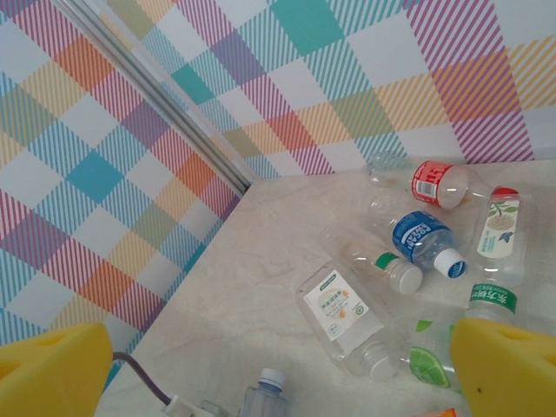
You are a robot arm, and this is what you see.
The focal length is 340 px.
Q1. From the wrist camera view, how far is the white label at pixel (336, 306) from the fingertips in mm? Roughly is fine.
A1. About 362 mm from the white label at pixel (336, 306).

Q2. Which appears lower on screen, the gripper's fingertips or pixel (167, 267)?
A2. The gripper's fingertips are lower in the image.

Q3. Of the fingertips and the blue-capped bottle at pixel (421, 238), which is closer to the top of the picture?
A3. The blue-capped bottle at pixel (421, 238) is nearer the top of the picture than the fingertips.

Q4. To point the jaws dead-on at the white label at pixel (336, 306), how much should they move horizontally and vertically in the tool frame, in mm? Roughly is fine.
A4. The alignment correction needed for the white label at pixel (336, 306) in the end effector's frame is 77 mm to the right and 230 mm down.

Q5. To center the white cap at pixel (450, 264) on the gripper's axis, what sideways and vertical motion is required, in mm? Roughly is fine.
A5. Aligning the claw with the white cap at pixel (450, 264) in the tool frame takes 199 mm to the right and 155 mm down.

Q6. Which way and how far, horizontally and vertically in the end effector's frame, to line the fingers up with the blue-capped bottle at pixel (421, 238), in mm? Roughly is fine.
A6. The in-plane displacement from the gripper axis to the blue-capped bottle at pixel (421, 238) amounts to 176 mm to the right and 141 mm down.

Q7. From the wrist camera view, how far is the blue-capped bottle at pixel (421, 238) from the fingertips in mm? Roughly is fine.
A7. About 365 mm from the blue-capped bottle at pixel (421, 238).

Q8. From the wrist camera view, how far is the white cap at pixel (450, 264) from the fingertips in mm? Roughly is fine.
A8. About 357 mm from the white cap at pixel (450, 264).

